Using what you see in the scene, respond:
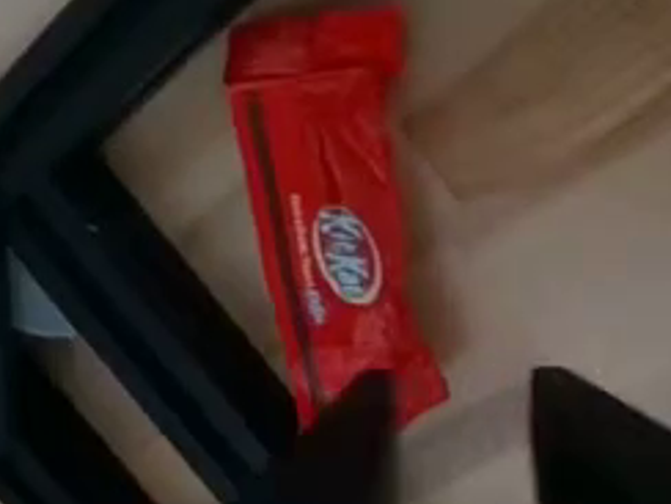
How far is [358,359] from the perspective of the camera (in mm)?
177

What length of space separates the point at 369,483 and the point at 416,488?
0.441 ft

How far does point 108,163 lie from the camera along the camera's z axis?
0.20 m

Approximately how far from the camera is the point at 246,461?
19.3 cm

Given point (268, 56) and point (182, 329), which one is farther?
point (182, 329)

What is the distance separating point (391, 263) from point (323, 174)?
0.02m

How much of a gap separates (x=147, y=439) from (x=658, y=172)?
0.14 metres

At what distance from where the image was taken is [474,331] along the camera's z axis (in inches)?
7.31

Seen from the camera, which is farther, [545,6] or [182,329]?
[182,329]

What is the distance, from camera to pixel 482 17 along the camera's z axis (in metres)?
0.16

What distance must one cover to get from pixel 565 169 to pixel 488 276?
0.089 ft

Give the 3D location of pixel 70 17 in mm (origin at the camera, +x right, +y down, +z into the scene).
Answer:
(-50, -44, 170)

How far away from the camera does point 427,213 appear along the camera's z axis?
180mm

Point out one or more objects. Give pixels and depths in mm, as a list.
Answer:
- black frame rail [130, 304]: 189 mm
- red wrapped candy [328, 249]: 172 mm

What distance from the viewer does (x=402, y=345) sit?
176mm

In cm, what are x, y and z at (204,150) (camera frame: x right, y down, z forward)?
(-2.7, -2.1, 18.9)

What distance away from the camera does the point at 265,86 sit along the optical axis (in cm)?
16.7

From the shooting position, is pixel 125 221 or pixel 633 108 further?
pixel 125 221
